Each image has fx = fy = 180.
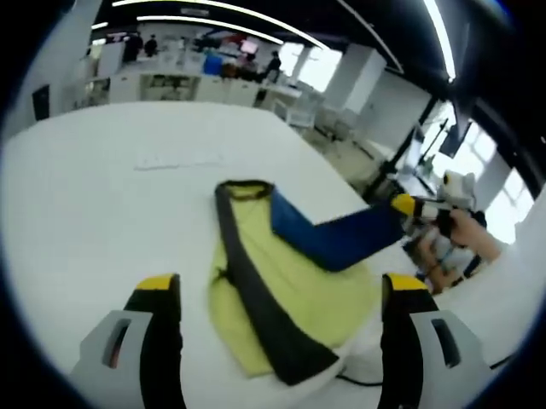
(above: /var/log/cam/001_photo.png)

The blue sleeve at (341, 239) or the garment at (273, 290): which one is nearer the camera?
garment

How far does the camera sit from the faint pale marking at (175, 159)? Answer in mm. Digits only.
430

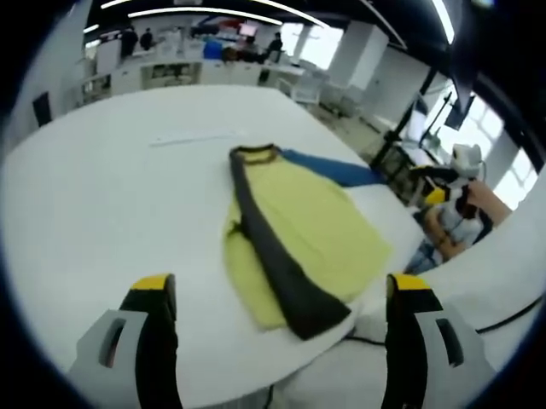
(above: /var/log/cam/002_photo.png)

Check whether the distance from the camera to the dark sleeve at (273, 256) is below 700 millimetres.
yes

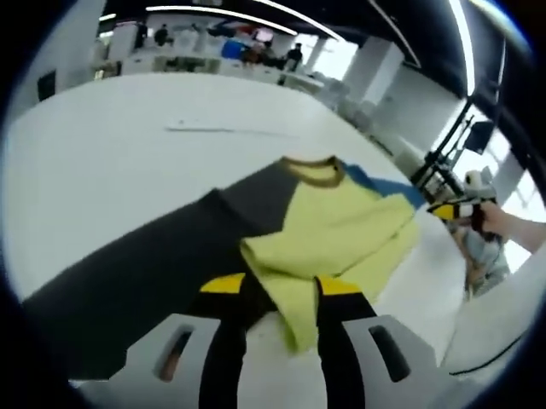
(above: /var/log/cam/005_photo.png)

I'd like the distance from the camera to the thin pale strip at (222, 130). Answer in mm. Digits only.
309

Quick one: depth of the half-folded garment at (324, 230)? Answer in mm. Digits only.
220

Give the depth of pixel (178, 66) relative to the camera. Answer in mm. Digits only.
2690

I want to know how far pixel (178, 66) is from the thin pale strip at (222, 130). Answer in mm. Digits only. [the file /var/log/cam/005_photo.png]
4235

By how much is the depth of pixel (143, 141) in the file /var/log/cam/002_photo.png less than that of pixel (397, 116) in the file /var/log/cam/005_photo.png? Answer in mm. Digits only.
3145

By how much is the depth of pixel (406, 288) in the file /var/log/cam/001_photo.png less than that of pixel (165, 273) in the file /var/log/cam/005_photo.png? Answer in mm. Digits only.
44

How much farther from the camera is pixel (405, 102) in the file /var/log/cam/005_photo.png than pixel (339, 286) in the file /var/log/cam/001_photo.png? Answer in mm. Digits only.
2905

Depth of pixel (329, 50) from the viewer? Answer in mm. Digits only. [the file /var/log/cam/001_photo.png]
3968

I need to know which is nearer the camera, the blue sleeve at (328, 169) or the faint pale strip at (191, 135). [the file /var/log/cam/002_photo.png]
faint pale strip

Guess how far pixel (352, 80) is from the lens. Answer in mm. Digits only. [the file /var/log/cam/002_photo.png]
3202

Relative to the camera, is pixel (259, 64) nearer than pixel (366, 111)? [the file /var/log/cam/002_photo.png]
yes

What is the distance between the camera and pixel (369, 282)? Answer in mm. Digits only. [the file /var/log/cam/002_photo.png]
314

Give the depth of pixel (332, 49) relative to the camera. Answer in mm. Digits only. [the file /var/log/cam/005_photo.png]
4001

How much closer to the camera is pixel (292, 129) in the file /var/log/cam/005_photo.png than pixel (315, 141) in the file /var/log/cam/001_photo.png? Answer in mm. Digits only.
2928

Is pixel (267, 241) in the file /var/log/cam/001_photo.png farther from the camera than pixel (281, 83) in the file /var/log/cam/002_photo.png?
no

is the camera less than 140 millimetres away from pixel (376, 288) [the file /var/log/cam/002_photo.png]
no

